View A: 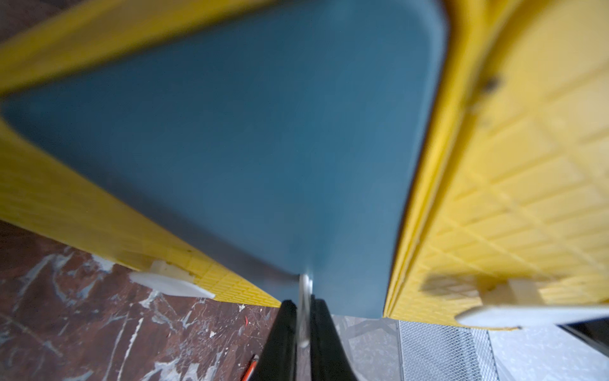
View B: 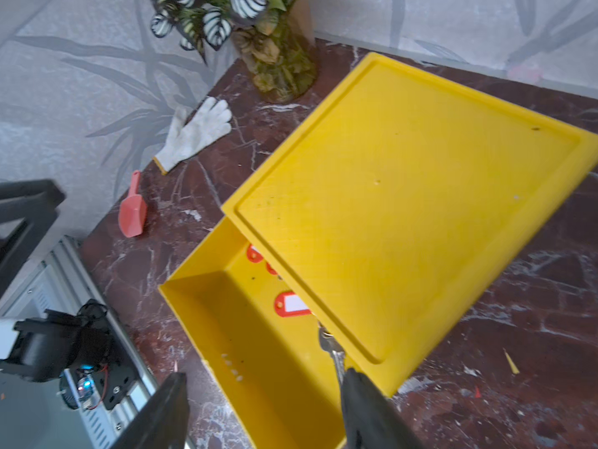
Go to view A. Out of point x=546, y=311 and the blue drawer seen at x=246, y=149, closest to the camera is the blue drawer seen at x=246, y=149.
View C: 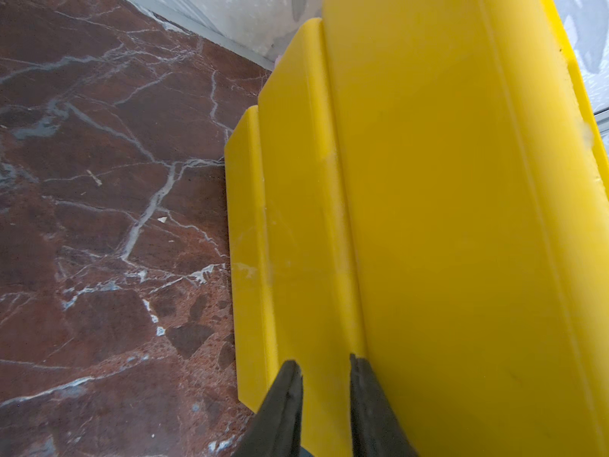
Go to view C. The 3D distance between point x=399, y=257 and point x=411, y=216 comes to 1.4 centimeters.
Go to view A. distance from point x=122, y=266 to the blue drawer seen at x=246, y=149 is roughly 13.8 centimeters
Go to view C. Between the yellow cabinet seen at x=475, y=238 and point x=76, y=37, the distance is 29.6 centimeters.
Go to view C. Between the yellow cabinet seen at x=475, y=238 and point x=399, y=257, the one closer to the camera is the yellow cabinet seen at x=475, y=238.
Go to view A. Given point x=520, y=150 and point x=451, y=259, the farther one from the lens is point x=451, y=259.
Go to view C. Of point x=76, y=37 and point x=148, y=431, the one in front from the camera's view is point x=148, y=431.
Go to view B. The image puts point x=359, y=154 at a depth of 24.4 centimeters.
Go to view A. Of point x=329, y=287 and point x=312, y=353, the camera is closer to point x=312, y=353.
